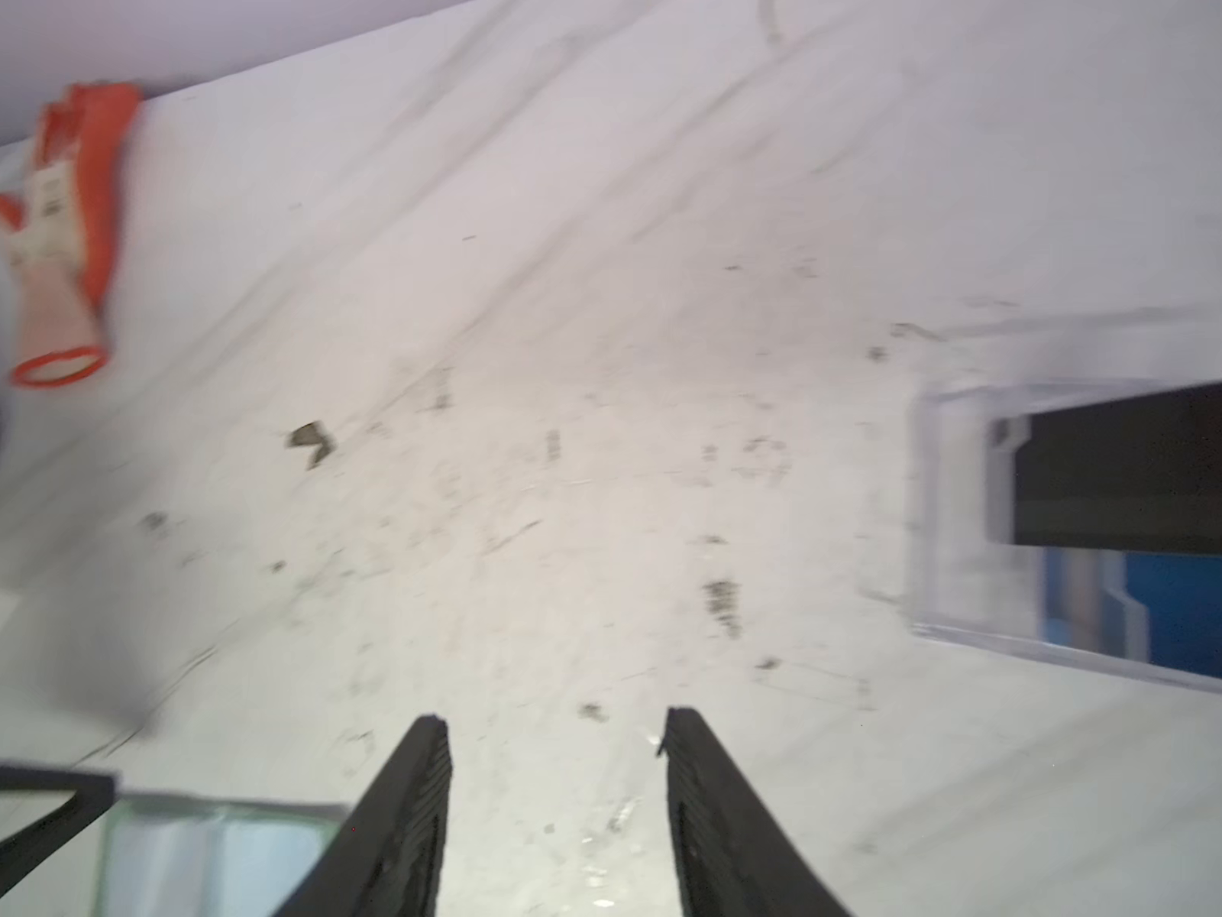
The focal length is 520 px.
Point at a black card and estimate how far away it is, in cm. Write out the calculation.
Location: (1142, 468)
Opposite edges: (1142, 394), (1142, 552)
Span in the image = 552 - 394 = 158 px
Actual span ≈ 5.5 cm
Depth = focal length * actual span / span in the image = 520 * 5.5 / 158 = 18.1 cm
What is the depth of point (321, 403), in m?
0.322
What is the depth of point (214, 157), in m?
0.373
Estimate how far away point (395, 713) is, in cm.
28.1
